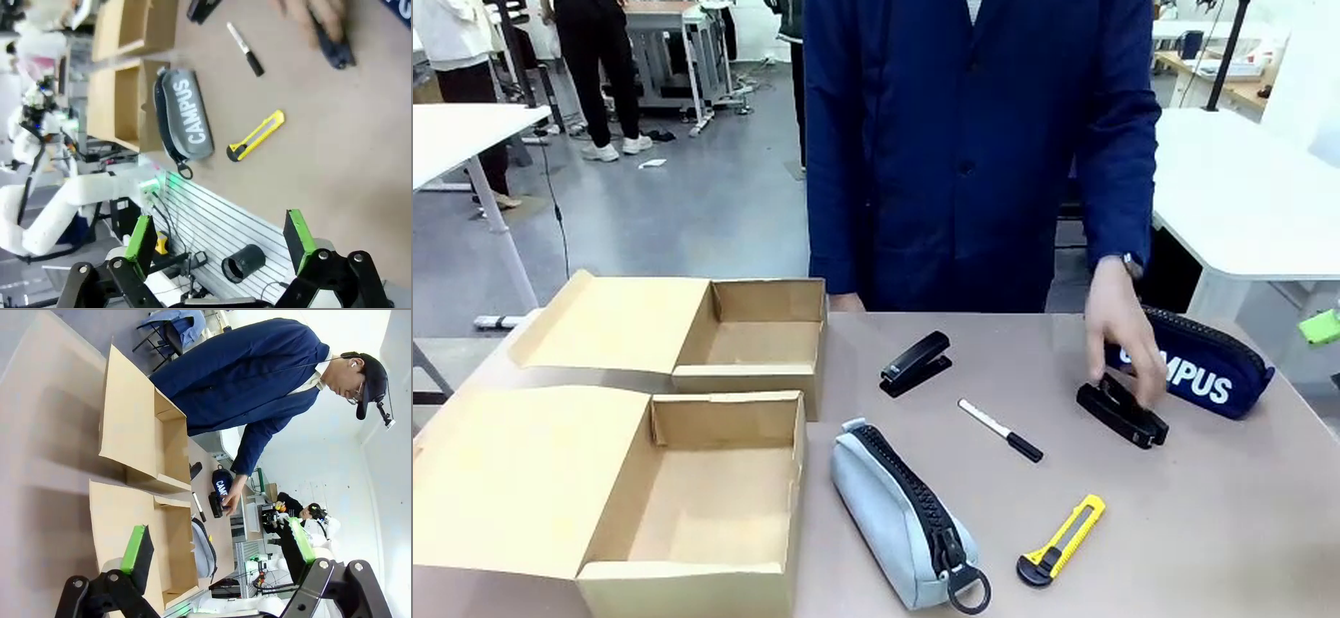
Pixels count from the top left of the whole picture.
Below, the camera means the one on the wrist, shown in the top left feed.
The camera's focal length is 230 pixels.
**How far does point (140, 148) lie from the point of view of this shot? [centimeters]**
It's about 59.0 cm away.

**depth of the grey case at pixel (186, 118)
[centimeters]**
Its depth is about 50.0 cm.

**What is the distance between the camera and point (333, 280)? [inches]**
Approximately 3.2 in.

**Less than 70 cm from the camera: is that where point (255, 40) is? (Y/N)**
Y.

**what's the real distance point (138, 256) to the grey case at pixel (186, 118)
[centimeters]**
Best guess: 42.0 cm.

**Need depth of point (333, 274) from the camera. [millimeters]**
About 81 mm from the camera.

